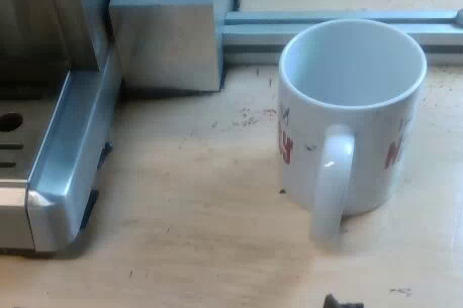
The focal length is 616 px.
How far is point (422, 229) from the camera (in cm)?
39.1
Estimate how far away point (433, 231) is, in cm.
38.9
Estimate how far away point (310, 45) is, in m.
0.385
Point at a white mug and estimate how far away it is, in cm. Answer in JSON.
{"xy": [354, 97], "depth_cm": 41.7}
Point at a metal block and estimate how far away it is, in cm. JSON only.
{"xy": [166, 31], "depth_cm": 46.0}
